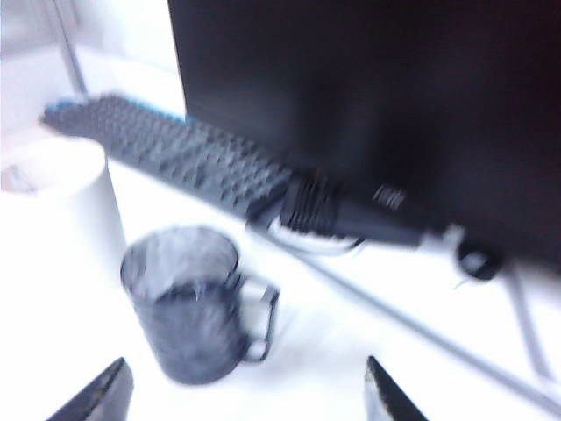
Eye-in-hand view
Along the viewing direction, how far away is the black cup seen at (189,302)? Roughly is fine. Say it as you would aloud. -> Twenty-three centimetres.
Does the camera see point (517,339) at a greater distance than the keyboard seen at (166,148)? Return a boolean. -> False
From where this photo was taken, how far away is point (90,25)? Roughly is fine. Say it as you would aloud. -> Seventy-one centimetres.
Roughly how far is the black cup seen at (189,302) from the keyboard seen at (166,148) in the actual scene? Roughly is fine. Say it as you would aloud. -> Thirty-six centimetres.
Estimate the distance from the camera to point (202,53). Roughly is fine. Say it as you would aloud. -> Forty centimetres.
